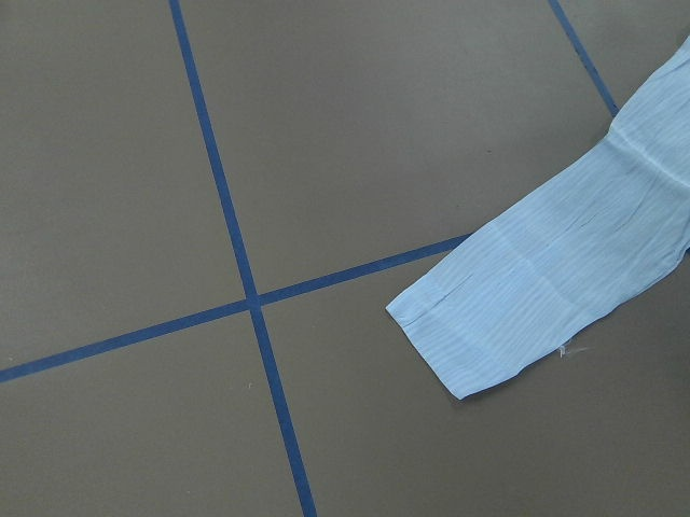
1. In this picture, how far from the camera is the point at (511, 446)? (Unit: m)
I'd say 0.406 meters.
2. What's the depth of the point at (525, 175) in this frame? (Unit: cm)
About 48.4 centimeters from the camera.
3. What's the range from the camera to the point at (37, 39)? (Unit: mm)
Around 510 millimeters.
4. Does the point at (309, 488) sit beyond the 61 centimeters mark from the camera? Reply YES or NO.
NO
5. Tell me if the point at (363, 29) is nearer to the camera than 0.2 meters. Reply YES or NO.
NO
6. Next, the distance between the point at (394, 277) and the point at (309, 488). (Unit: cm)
approx 18.6 centimeters
